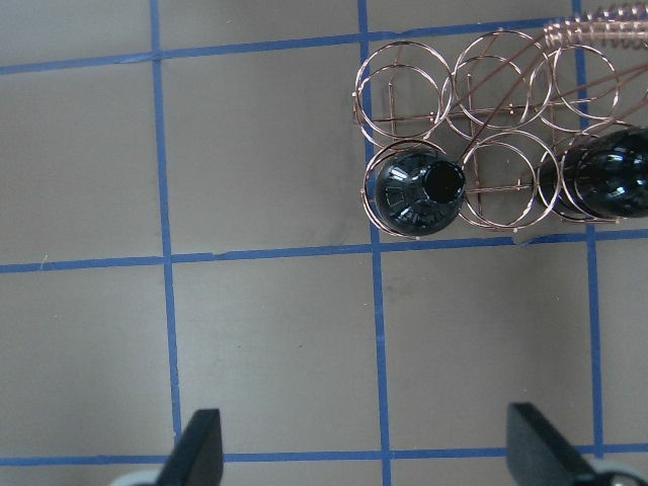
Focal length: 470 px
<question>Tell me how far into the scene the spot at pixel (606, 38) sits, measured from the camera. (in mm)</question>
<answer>approx. 208 millimeters</answer>
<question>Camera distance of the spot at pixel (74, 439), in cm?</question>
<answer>approx. 56.5 centimeters</answer>
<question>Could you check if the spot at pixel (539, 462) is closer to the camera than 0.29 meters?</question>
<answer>yes</answer>
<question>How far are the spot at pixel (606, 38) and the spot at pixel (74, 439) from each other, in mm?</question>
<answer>approx. 653 millimeters</answer>
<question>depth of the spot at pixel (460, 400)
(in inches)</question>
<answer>approx. 20.9 inches</answer>
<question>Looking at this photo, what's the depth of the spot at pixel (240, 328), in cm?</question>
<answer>approx. 54.7 centimeters</answer>
